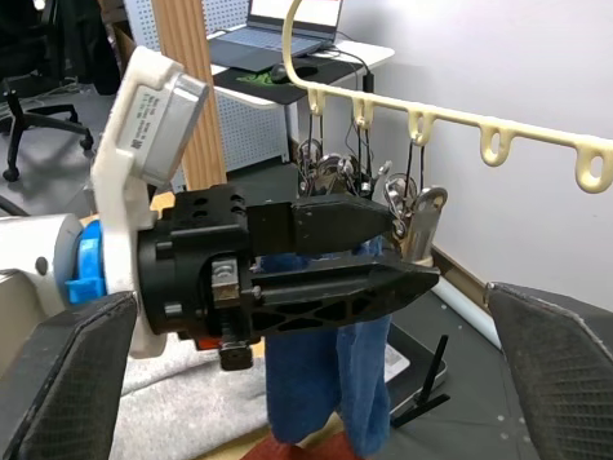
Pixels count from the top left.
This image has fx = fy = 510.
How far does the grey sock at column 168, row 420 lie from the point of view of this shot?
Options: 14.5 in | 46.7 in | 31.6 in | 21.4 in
14.5 in
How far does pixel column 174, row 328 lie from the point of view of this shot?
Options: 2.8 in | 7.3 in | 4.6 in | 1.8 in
7.3 in
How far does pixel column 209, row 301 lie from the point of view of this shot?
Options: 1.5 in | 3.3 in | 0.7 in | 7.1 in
7.1 in
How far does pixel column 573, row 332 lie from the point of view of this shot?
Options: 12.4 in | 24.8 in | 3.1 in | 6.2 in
3.1 in
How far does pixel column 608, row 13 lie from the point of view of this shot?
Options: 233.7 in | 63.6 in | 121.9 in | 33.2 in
33.2 in
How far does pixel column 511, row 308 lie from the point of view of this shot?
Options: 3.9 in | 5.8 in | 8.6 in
3.9 in
